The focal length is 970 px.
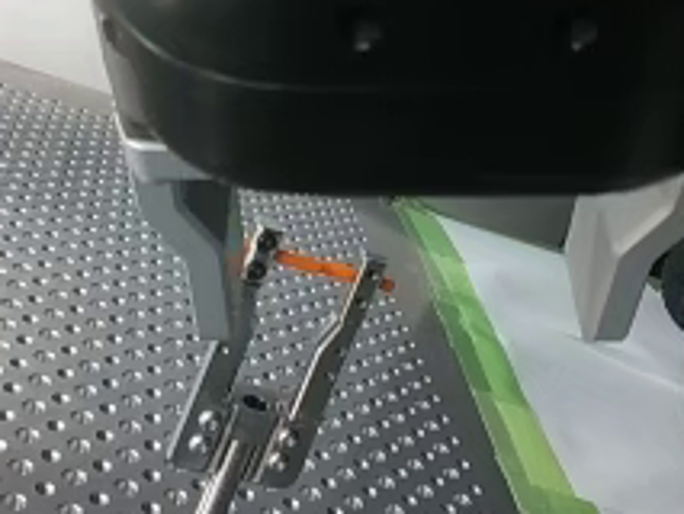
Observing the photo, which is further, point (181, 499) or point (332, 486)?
point (332, 486)

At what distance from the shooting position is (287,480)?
23.6 cm

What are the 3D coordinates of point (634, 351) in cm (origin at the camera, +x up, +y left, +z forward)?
(-7.7, -23.6, 79.0)

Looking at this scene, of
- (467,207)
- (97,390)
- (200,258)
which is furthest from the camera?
(467,207)

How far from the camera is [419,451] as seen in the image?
485 millimetres

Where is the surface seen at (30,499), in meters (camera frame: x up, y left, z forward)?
(-0.088, 0.113, 0.353)

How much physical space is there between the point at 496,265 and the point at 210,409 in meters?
0.61

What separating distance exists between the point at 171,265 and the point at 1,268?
10.7cm

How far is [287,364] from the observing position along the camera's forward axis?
516 millimetres

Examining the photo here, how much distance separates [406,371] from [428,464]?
93 millimetres

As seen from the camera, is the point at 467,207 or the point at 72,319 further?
the point at 467,207

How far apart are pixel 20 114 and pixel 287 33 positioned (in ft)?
2.23

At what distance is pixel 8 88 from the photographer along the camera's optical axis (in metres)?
0.75

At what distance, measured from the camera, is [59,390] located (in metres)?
0.42

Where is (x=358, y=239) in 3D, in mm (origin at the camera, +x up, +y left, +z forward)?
(13, -12, 735)

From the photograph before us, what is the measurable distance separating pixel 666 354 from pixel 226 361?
67.9cm

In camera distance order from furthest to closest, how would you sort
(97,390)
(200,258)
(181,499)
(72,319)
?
(72,319)
(97,390)
(181,499)
(200,258)

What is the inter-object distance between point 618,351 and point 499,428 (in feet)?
0.87

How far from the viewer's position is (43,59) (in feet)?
3.90

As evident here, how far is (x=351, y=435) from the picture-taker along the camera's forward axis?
1.563 feet

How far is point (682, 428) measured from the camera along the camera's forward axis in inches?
26.47

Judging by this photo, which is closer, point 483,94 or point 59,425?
point 483,94

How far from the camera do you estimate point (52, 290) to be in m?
0.50
